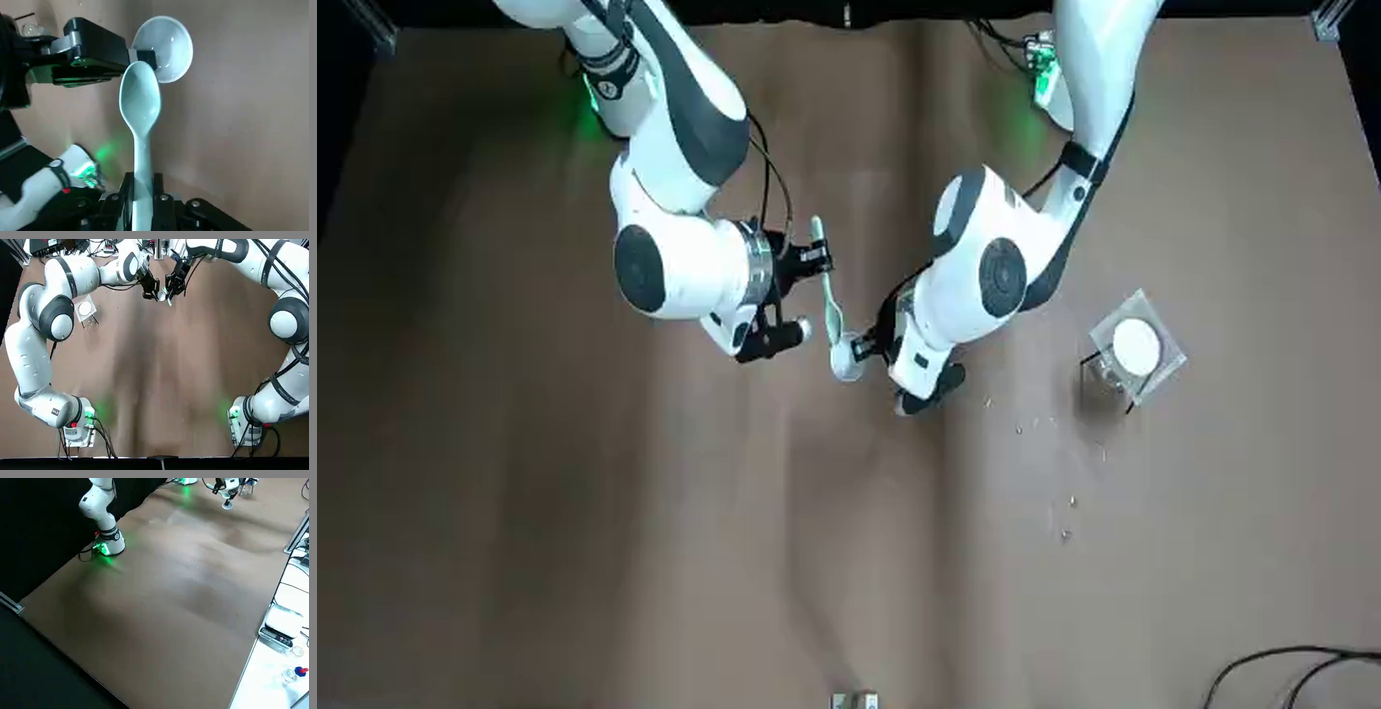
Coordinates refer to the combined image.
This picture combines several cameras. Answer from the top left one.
distance camera the small spoon near (140, 101)

149 mm.

Which object lies further away from the lens, the crucible near (166, 45) or the surface at (184, 22)?

The surface at (184, 22).

dist the small spoon near (140, 101) to the crucible near (166, 45)?

170 mm.

Estimate, in the real 3D scene, the distance from the surface at (125, 216) to the surface at (61, 122).

771 mm.

What's the distance to the surface at (220, 75) from the camera position?

345 mm.

